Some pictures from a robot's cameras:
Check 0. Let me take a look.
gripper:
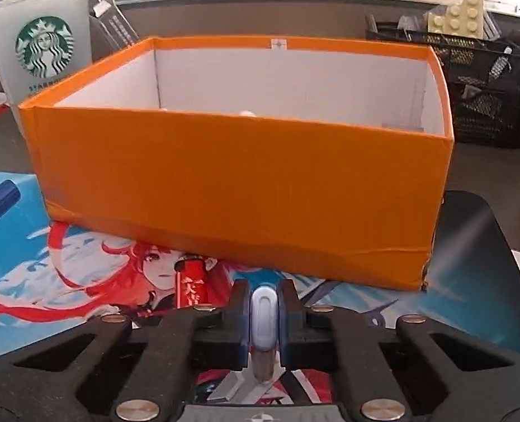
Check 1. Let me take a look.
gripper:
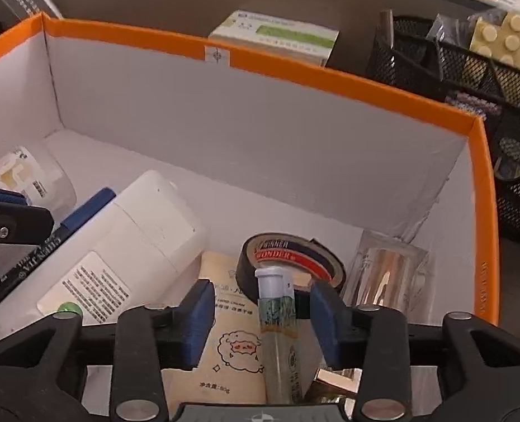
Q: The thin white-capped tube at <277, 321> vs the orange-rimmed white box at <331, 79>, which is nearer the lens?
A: The thin white-capped tube
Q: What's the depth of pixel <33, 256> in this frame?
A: Roughly 21.3 cm
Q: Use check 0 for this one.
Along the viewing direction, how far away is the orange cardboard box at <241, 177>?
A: Roughly 22.9 cm
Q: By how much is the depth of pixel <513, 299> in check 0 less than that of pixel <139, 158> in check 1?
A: 7.0 cm
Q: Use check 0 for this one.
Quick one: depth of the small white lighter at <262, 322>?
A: Roughly 11.5 cm
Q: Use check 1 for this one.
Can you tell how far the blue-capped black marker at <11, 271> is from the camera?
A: Roughly 20.6 cm
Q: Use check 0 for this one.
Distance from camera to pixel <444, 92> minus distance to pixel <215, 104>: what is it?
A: Roughly -19.1 cm
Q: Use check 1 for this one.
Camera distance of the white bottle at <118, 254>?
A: Roughly 19.9 cm
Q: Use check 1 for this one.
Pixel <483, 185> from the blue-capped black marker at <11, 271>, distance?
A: Roughly 24.5 cm
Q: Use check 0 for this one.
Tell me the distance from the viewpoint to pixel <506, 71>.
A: Roughly 35.5 cm
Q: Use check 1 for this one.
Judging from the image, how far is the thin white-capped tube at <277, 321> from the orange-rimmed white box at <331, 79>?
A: Roughly 12.1 cm
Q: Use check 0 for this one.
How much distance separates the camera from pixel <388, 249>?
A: Roughly 22.7 cm
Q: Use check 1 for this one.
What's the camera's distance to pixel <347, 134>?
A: Roughly 22.1 cm
